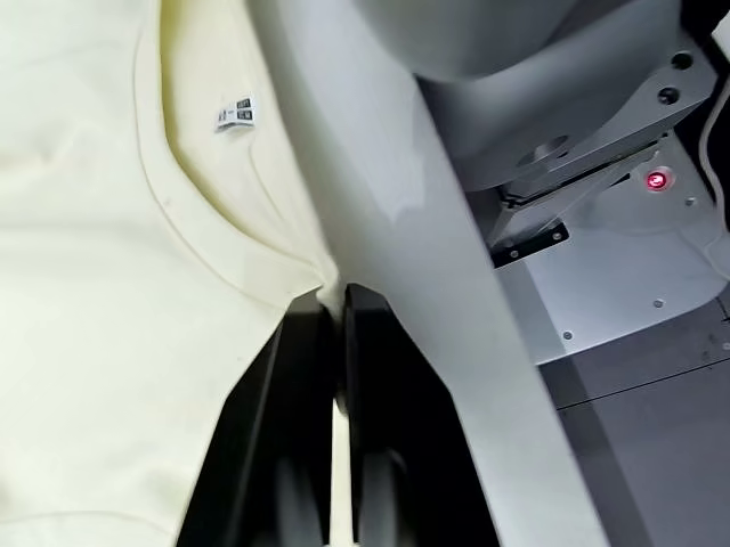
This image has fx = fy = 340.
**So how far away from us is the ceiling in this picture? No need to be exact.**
no ceiling visible

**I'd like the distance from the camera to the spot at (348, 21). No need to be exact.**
about 12 cm

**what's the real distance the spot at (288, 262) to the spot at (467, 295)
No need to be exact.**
about 6 cm

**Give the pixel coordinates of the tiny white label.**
(234, 115)

